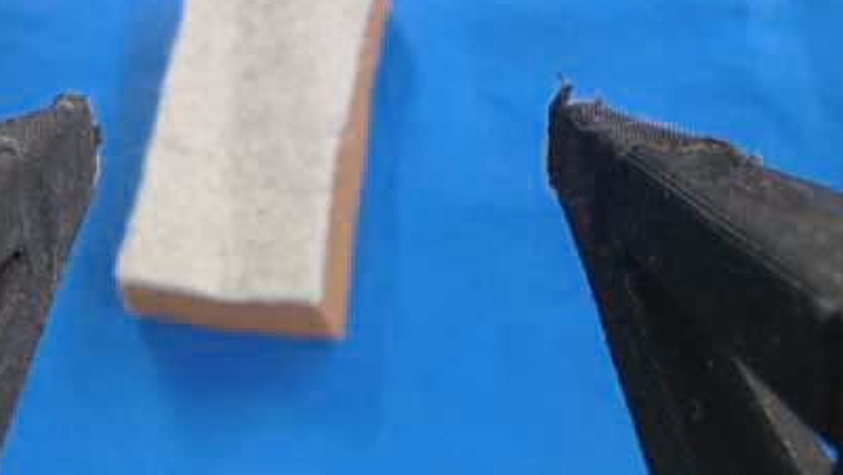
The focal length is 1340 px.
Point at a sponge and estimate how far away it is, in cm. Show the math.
Position in the image: (253, 135)
Opposite edges: (155, 122), (363, 149)
Apparent size = sqrt((363 - 155)**2 + (149 - 122)**2) = 210 px
Real size ~ 5.7 cm
Distance = focal length * real size / apparent size = 1340 * 5.7 / 210 = 36.4 cm
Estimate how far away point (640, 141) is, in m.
0.139
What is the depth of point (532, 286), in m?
0.354
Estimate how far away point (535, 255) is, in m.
0.358
